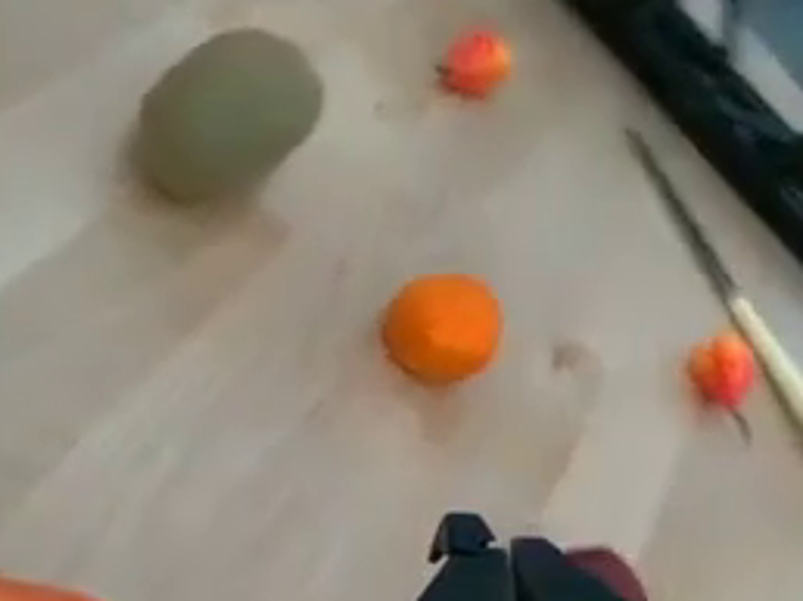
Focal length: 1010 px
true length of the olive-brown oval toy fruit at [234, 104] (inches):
2.7
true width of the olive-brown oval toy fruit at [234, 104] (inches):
1.8
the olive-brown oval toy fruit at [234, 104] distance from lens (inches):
13.0
